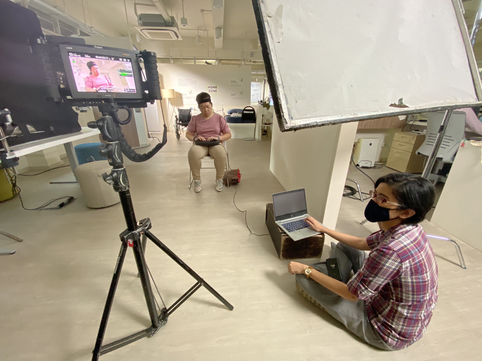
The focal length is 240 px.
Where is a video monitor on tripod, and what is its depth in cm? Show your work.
Location: (101, 73)
Endpoints: (63, 62), (140, 83)
Span in the image = sqrt((140 - 63)**2 + (83 - 62)**2) = 80 px
Actual span ~ 25.7 cm
Depth = focal length * actual span / span in the image = 240 * 25.7 / 80 = 77.1 cm
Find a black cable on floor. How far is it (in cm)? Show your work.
Location: (19, 190)
Endpoints: (6, 174), (62, 206)
Span in the image = sqrt((62 - 6)**2 + (206 - 174)**2) = 64 px
Actual span ~ 59.9 cm
Depth = focal length * actual span / span in the image = 240 * 59.9 / 64 = 224.6 cm
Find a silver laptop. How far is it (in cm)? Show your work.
Location: (292, 213)
Endpoints: (283, 191), (302, 238)
Span in the image = sqrt((302 - 283)**2 + (238 - 191)**2) = 51 px
Actual span ~ 32.1 cm
Depth = focal length * actual span / span in the image = 240 * 32.1 / 51 = 151.1 cm
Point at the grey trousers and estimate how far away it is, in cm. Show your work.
Location: (337, 302)
Endpoints: (331, 245), (379, 348)
Span in the image = sqrt((379 - 331)**2 + (348 - 245)**2) = 114 px
Actual span ~ 51.3 cm
Depth = focal length * actual span / span in the image = 240 * 51.3 / 114 = 108.0 cm
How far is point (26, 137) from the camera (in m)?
1.183
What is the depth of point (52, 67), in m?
0.787
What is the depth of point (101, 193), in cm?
194.2
